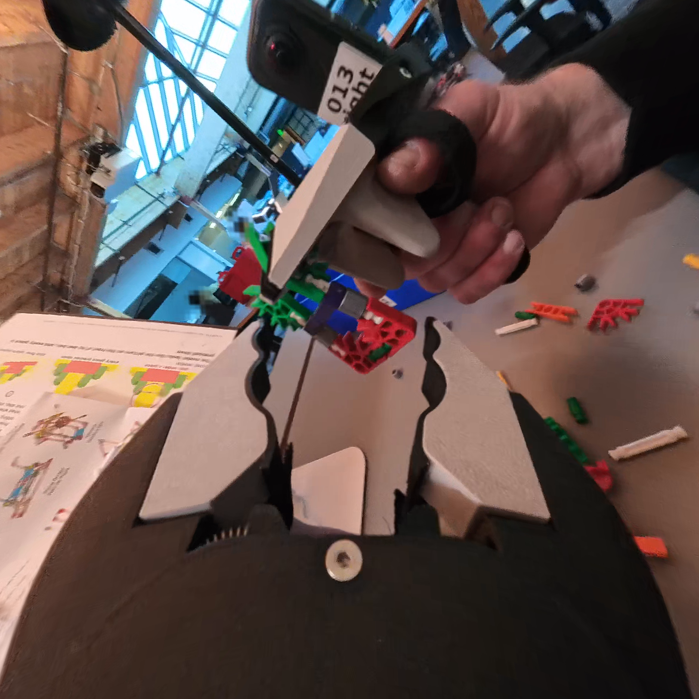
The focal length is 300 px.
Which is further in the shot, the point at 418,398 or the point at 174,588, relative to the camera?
the point at 418,398

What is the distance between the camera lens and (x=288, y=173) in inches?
53.16

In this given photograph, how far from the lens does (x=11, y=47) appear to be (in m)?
2.623

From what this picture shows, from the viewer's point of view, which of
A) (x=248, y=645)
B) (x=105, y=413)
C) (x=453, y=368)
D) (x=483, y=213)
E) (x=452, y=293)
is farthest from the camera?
(x=105, y=413)

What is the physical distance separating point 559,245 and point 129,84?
16.620 ft

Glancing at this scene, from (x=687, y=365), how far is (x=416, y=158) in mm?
189

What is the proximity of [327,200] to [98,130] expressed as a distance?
17.956ft

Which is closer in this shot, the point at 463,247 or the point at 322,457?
the point at 463,247

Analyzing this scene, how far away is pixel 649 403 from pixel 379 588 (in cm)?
20.9

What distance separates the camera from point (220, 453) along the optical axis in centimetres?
7.1

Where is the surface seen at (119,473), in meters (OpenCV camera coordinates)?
(-0.051, 0.028, 0.066)

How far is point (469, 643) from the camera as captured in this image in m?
0.041

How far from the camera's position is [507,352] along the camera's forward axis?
10.32 inches

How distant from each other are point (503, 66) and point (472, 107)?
7.003 feet

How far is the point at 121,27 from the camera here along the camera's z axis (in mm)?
3025

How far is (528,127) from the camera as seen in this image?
148mm

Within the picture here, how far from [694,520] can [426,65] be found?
9.24 inches

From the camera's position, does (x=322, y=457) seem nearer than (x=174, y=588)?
No

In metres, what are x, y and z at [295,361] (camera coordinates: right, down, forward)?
(-0.117, 0.027, 0.645)

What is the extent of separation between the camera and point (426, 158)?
0.119m

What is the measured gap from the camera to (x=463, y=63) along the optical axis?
5.680 ft

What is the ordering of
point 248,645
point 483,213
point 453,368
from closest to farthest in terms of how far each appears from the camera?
point 248,645
point 453,368
point 483,213

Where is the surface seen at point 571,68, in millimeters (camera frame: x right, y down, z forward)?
(117, -148, 161)
